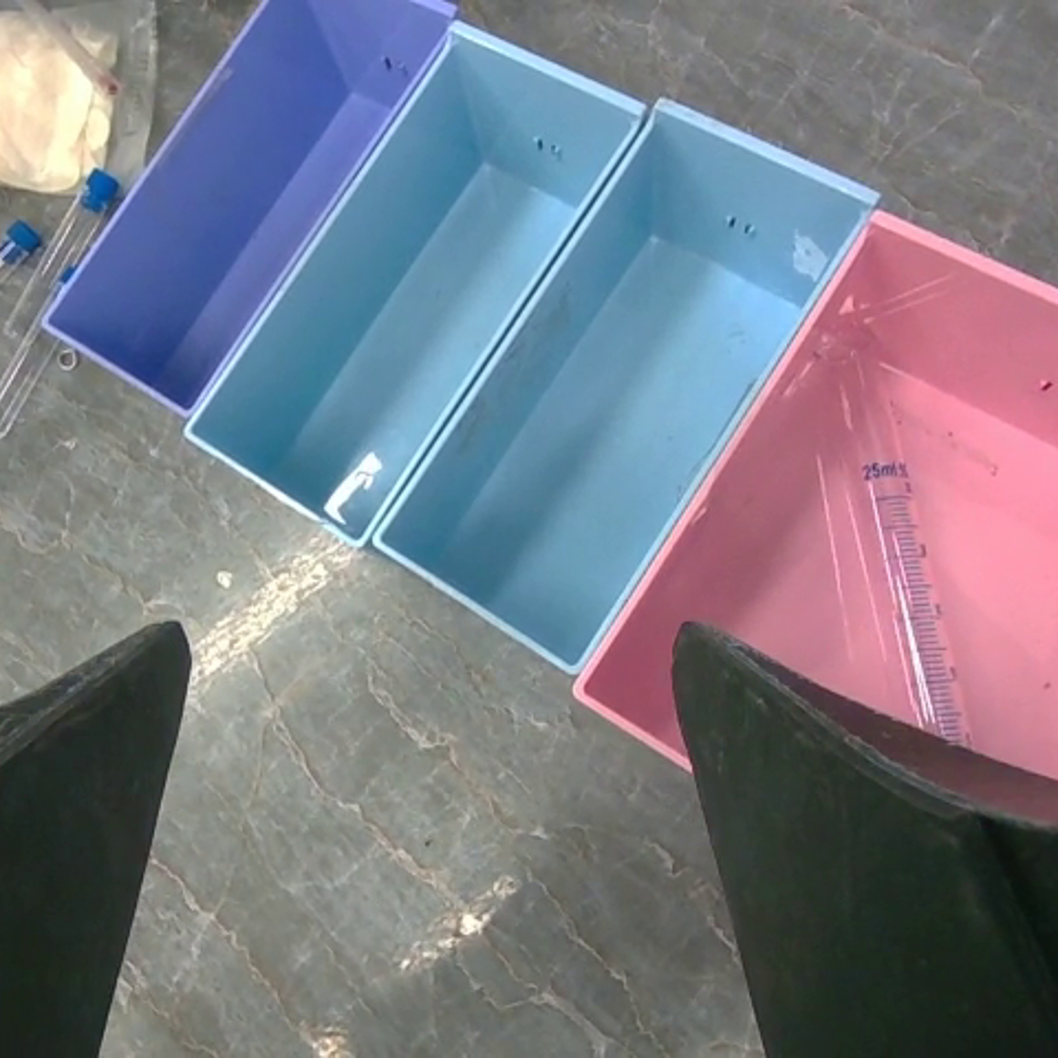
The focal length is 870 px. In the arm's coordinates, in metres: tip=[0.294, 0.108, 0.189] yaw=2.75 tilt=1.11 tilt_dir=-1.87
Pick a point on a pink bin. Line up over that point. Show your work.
Pink bin: at (1012, 384)
Going straight down, the gripper lands at: (519, 695)
Gap right in the picture ≈ 0.167 m
Gap up in the picture ≈ 0.094 m
Picture right, in the arm's axes = (cos(yaw), sin(yaw)) = (cos(2.75), sin(2.75)) = (-0.924, 0.382)
Picture up, in the arm's axes = (-sin(yaw), cos(yaw)) = (-0.382, -0.924)
Move = gap right · picture right + gap up · picture up = 0.167 · (-0.924, 0.382) + 0.094 · (-0.382, -0.924) = (-0.190, -0.023) m
New position = tip + move = (0.294, 0.108) + (-0.190, -0.023) = (0.104, 0.085) m
Distance to move = √((-0.190)² + (-0.023)²) = 0.191 m
Lined up before the move (within 0.02 m)? 0.191 ≥ 0.02, so no
